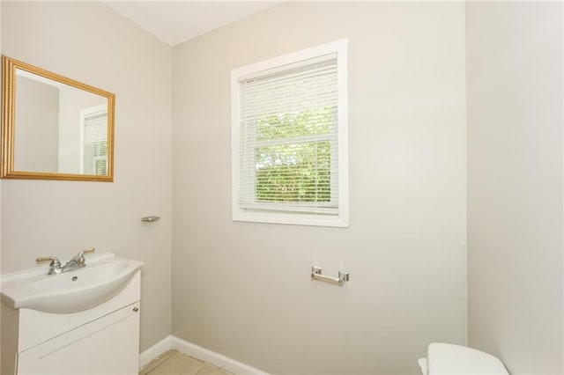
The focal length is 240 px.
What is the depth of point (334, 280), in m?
1.43
